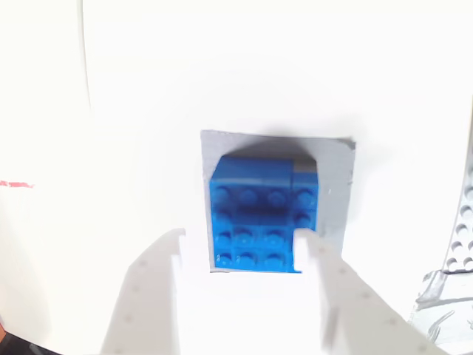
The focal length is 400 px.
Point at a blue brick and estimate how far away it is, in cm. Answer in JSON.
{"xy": [263, 199], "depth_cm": 13.0}
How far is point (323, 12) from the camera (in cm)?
12.6
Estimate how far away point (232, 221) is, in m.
0.129
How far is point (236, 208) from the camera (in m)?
0.132
